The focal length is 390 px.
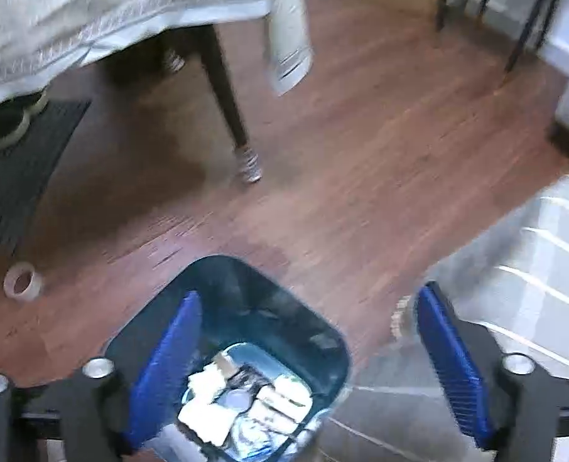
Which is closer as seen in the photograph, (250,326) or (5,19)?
(5,19)

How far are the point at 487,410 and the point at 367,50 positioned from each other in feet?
4.330

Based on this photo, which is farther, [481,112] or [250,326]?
[481,112]

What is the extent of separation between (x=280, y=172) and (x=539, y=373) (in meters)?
0.836

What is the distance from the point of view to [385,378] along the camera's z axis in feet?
0.758

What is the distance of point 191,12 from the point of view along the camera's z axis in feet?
1.414

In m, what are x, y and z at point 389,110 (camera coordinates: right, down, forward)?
(0.294, -0.335, 1.014)

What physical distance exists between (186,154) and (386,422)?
2.746 ft

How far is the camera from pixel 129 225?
801 millimetres

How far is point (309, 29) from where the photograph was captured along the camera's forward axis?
4.176ft

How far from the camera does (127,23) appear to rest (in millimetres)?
397

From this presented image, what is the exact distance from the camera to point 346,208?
830 millimetres

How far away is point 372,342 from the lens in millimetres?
666

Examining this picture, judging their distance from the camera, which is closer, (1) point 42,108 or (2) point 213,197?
(2) point 213,197

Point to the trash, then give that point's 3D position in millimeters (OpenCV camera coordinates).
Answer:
(245, 411), at (-64, 291, 571)

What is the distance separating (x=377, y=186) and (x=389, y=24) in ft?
2.812

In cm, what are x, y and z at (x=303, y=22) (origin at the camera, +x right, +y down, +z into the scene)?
(2.4, -30.3, 50.6)

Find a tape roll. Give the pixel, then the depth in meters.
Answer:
[22,282], 0.707 meters

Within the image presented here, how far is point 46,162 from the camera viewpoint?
2.972ft
